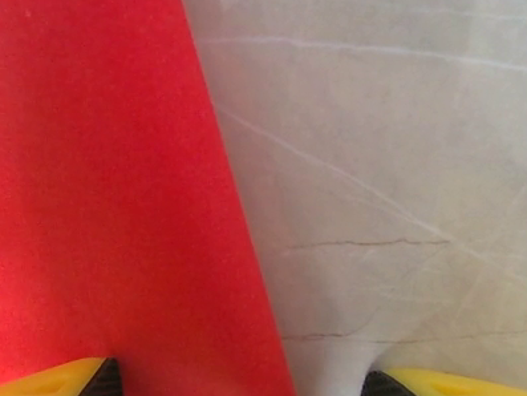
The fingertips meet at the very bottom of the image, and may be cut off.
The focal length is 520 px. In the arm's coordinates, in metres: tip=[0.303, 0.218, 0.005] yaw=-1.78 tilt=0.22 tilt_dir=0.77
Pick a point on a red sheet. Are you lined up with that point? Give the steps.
Red sheet: at (27, 170)
Going straight down, the gripper lands at: (251, 383)
Error right in the image: about -0.035 m
Error up in the image: about 0.040 m
Image right, in the arm's axes = (cos(yaw), sin(yaw)) = (cos(-1.78), sin(-1.78)) = (-0.208, -0.978)
Image up, in the arm's axes = (-sin(yaw), cos(yaw)) = (0.978, -0.208)
Move = error right * image right + error up * image up = -0.035 * (-0.208, -0.978) + 0.040 * (0.978, -0.208) = (0.046, 0.026) m
New position = tip + move = (0.303, 0.218) + (0.046, 0.026) = (0.349, 0.244) m
Length of the move = sqrt(0.046^2 + 0.026^2) = 0.053 m
Lined up (within 0.02 m)? 0.053 >= 0.02, so no
